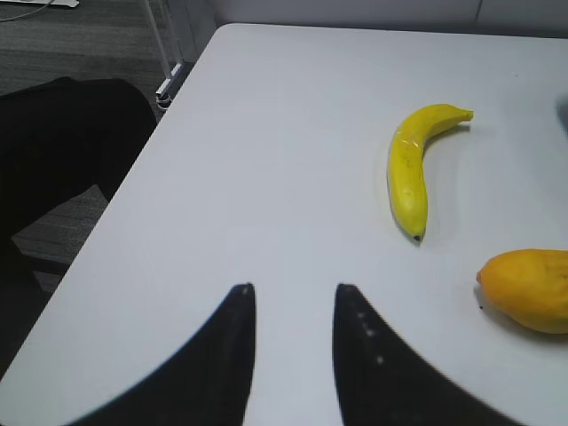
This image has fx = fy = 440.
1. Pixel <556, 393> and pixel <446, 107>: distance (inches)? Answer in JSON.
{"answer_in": 10.0}
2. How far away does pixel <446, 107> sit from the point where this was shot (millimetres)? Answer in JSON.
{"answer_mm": 421}
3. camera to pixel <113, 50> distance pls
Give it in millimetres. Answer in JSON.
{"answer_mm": 1893}
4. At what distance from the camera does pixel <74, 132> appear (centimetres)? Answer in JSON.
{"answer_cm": 64.8}
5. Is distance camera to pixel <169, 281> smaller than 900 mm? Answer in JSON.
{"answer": true}
